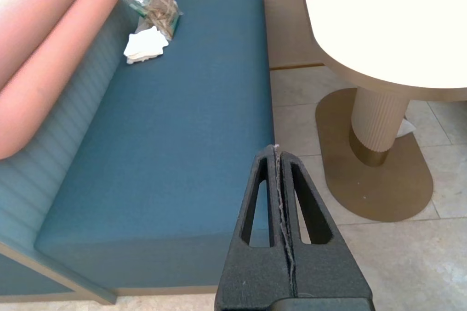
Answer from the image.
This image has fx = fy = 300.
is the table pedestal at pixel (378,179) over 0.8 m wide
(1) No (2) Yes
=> 1
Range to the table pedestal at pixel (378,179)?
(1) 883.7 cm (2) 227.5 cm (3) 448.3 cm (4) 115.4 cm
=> 4
